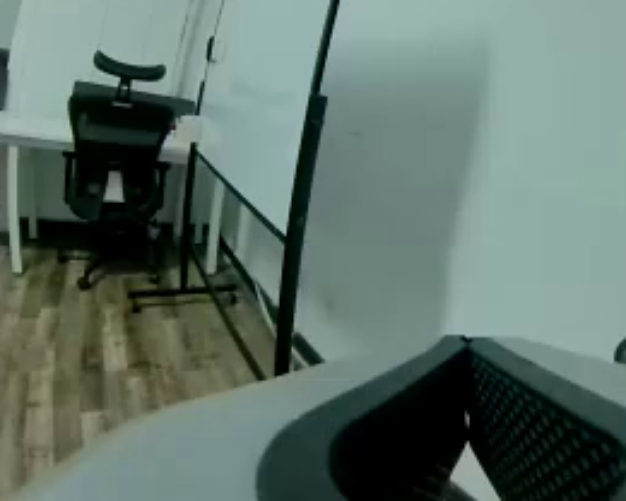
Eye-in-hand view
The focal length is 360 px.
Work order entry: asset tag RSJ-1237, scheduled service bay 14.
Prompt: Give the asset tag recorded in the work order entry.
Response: RSJ-1237

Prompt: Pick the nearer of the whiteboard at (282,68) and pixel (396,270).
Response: whiteboard at (282,68)

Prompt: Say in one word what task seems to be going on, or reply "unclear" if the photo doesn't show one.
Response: Unclear

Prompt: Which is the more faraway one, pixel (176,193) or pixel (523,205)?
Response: pixel (176,193)

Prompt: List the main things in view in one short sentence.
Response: An office chair, a white desk, a whiteboard on a black stand, a plank floor, a pale wall and part of a dark gripper are in view.

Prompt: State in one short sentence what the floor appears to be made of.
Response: The floor appears to be made of wood or wood-look planks.

